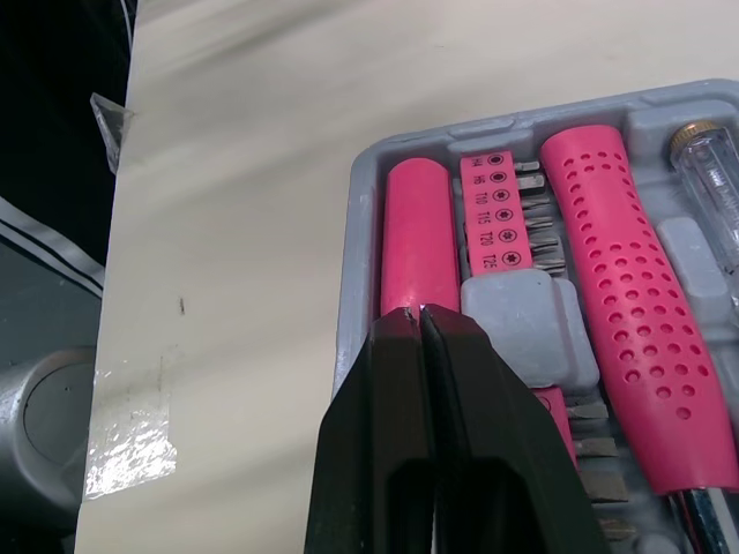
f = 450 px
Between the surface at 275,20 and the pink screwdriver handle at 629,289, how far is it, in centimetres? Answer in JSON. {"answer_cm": 25.1}
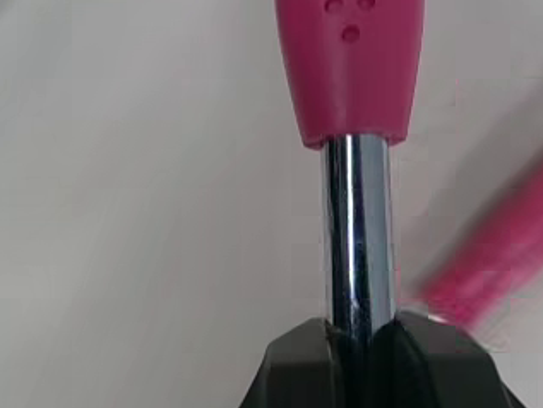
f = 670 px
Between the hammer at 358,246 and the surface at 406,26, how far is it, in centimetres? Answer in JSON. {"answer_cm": 3.3}
